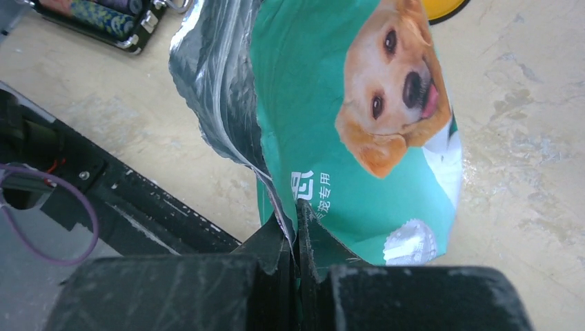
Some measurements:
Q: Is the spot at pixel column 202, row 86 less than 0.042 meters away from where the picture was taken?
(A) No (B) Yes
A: A
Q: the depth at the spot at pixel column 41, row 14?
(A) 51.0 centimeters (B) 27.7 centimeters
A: A
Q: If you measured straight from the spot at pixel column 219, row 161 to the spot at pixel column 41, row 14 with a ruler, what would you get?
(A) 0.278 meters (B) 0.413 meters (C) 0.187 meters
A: B
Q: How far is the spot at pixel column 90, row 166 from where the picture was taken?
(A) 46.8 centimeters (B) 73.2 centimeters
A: A
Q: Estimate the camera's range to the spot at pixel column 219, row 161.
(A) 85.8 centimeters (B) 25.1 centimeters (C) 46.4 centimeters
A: C
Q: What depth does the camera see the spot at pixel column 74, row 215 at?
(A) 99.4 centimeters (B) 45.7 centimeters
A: B
